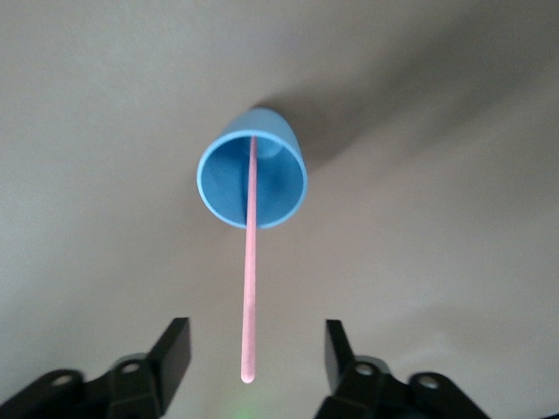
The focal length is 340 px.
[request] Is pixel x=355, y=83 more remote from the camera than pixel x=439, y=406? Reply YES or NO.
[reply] YES
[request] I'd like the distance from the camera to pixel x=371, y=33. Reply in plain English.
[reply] Somewhere near 27.8 cm.
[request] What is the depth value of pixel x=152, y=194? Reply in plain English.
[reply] The camera is 36.0 cm from pixel x=152, y=194.
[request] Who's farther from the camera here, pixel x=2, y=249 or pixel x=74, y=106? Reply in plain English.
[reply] Pixel x=2, y=249, I'd say.
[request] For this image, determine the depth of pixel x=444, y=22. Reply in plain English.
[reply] About 27.3 cm.
